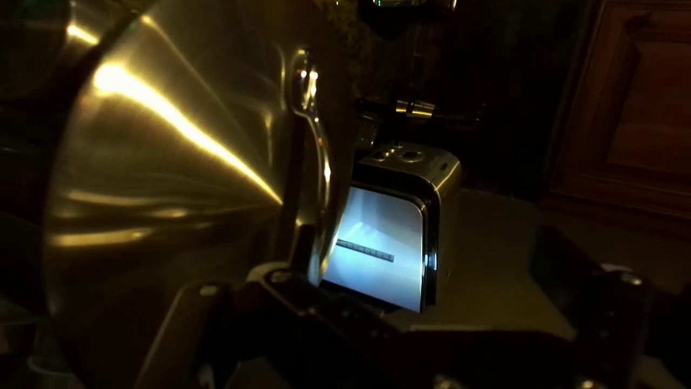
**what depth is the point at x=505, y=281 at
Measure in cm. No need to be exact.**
The camera is 71 centimetres from the point at x=505, y=281.

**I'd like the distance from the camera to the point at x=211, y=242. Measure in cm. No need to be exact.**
That's 15 centimetres.

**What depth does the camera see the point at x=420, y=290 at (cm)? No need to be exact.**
The point at x=420, y=290 sits about 57 centimetres away.

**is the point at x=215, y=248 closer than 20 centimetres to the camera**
yes

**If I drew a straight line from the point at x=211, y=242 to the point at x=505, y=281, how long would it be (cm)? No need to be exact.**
Estimated: 67 centimetres.

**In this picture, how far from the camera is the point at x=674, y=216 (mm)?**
It's 891 millimetres away.

